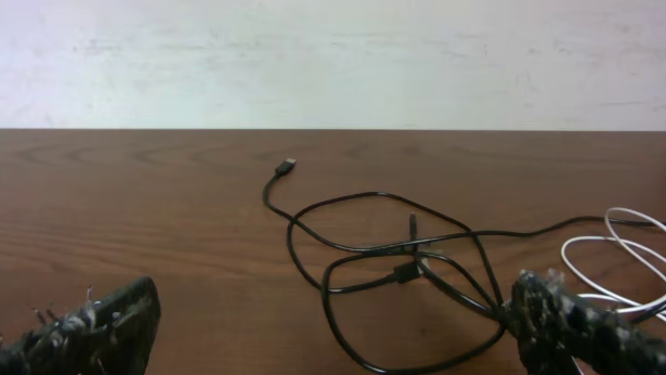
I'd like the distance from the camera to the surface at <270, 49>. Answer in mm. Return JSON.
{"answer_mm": 542}
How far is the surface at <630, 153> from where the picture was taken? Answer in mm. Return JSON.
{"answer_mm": 520}
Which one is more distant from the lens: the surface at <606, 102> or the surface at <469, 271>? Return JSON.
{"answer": "surface at <606, 102>"}
